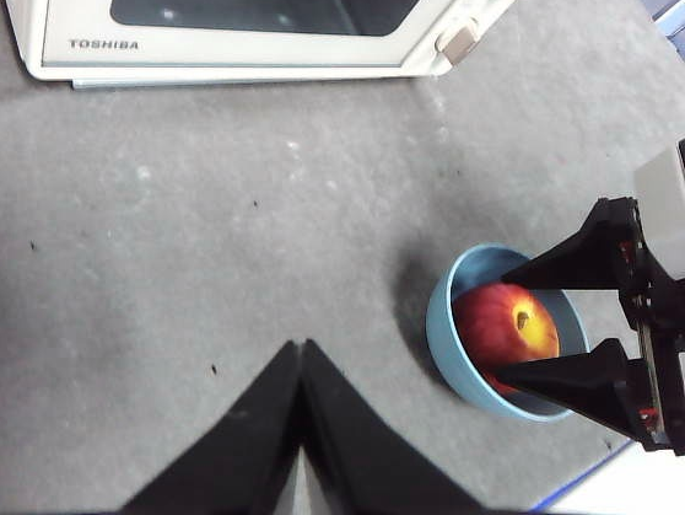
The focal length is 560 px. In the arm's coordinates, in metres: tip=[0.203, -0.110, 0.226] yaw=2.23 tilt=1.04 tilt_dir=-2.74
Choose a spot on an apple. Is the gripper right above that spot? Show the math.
Apple: pixel (506, 327)
Where the gripper would land: (140, 510)
Offset right in the image ≈ 0.205 m
Offset up in the image ≈ 0.107 m
Image right, in the arm's axes = (cos(yaw), sin(yaw)) = (cos(2.23), sin(2.23)) = (-0.612, 0.790)
Image up, in the arm's axes = (-sin(yaw), cos(yaw)) = (-0.790, -0.612)
Move = offset right × image right + offset up × image up = 0.205 × (-0.612, 0.790) + 0.107 × (-0.790, -0.612) = (-0.210, 0.096) m
Target = tip + move = (0.203, -0.110) + (-0.210, 0.096) = (-0.007, -0.014) m
Length of the move = √((-0.210)² + 0.096²) = 0.231 m
Lined up (within 0.02 m)? 0.231 ≥ 0.02, so no
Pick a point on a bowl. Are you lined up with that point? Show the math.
Bowl: pixel (481, 263)
Where the gripper would land: (140, 510)
Offset right in the image ≈ 0.211 m
Offset up in the image ≈ 0.167 m
Image right, in the arm's axes = (cos(yaw), sin(yaw)) = (cos(2.23), sin(2.23)) = (-0.612, 0.790)
Image up, in the arm's axes = (-sin(yaw), cos(yaw)) = (-0.790, -0.612)
Move = offset right × image right + offset up × image up = 0.211 × (-0.612, 0.790) + 0.167 × (-0.790, -0.612) = (-0.261, 0.064) m
Target = tip + move = (0.203, -0.110) + (-0.261, 0.064) = (-0.058, -0.046) m
Length of the move = √((-0.261)² + 0.064²) = 0.269 m
Lined up (within 0.02 m)? 0.269 ≥ 0.02, so no
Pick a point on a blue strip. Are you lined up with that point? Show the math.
Blue strip: pixel (566, 489)
Where the gripper would land: (140, 510)
Offset right in the image ≈ 0.297 m
Offset up in the image ≈ 0.031 m
Image right, in the arm's axes = (cos(yaw), sin(yaw)) = (cos(2.23), sin(2.23)) = (-0.612, 0.790)
Image up, in the arm's axes = (-sin(yaw), cos(yaw)) = (-0.790, -0.612)
Move = offset right × image right + offset up × image up = 0.297 × (-0.612, 0.790) + 0.031 × (-0.790, -0.612) = (-0.206, 0.216) m
Target = tip + move = (0.203, -0.110) + (-0.206, 0.216) = (-0.003, 0.106) m
Length of the move = √((-0.206)² + 0.216²) = 0.298 m
Lined up (within 0.02 m)? 0.298 ≥ 0.02, so no
